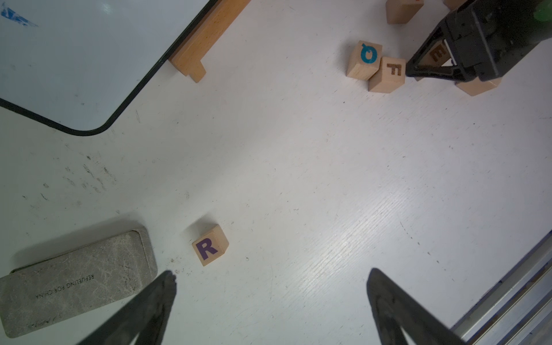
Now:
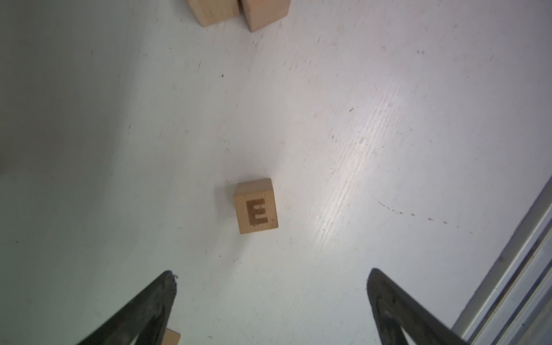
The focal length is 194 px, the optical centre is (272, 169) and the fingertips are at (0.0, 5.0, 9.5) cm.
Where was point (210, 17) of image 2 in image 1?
[354, 74]
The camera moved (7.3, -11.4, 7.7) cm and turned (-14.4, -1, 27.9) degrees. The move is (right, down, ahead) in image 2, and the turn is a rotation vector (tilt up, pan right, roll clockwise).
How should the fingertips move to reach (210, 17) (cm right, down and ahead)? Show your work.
Same point in image 1: (354, 74)
Lens distortion: small
With the camera's turn undone = (354, 74) rotated by (14.4, 1, -27.9) degrees = (296, -33)
Disparity in x = 296 - 210 = 86 px
Pixels from centre = 296 - 272 = 24 px
Depth = (focal length * move right - pixels from centre * move ahead) / disparity = (194 * 7.3 - 24 * 7.7) / 86 = (1416.2 - 184.8) / 86 = 1231.4 / 86 = 14.3 cm
Right of the camera ≈ -4.7 cm
Down from the camera ≈ -10.5 cm
Offset = (right, down, depth) - fingertips = (-4.7, -10.5, 14.3) - (0.0, 5.0, 9.5) = (-4.7, -15.5, 4.8) cm
Between the fingers? no
